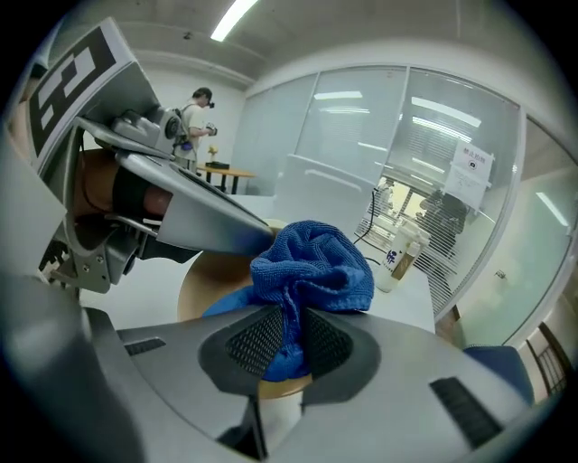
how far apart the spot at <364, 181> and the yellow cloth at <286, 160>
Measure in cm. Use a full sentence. I don't see a yellow cloth.
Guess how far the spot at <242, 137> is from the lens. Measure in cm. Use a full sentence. From the lens, the spot at <242, 137> is about 231.8 centimetres away.
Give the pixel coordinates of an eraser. I'd need a view that shows the eraser, and this one doesn't.
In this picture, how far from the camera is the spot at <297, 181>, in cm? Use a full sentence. The camera sees the spot at <297, 181> at a depth of 39.5 centimetres.
